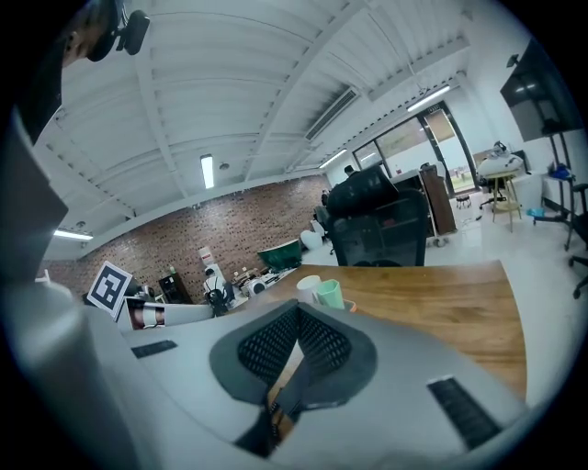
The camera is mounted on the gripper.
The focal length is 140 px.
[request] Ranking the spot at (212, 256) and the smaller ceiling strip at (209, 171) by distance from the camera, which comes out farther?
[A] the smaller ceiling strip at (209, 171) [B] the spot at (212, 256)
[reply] B
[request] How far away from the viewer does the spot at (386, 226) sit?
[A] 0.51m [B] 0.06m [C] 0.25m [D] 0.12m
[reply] A
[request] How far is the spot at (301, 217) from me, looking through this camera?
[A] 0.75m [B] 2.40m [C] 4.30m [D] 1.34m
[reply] C
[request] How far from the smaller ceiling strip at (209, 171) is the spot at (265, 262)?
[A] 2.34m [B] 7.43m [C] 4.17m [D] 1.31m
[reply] A
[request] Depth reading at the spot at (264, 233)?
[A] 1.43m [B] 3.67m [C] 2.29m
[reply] B
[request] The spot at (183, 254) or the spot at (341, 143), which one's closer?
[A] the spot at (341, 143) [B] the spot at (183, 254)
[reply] B
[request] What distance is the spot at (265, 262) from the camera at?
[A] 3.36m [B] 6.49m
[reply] A
